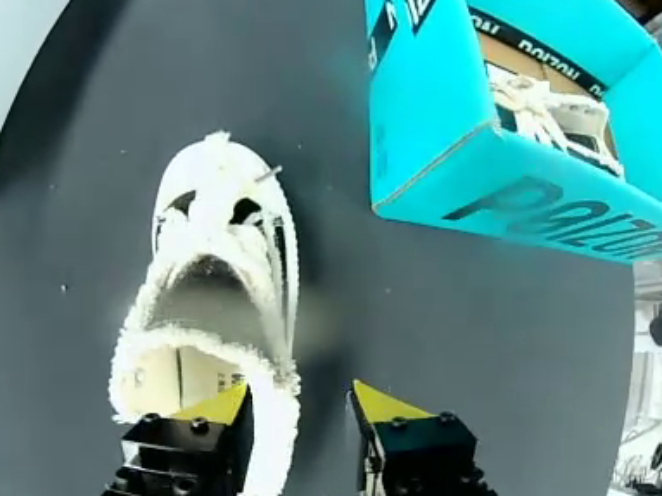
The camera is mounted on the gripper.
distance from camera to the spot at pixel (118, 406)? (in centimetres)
13.8
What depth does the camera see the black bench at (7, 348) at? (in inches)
7.9
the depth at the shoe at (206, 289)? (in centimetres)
16.4
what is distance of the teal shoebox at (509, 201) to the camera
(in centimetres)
22.7
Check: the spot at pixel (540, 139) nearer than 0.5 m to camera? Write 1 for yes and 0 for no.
1
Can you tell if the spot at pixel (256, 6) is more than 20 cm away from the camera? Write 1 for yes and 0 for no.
1
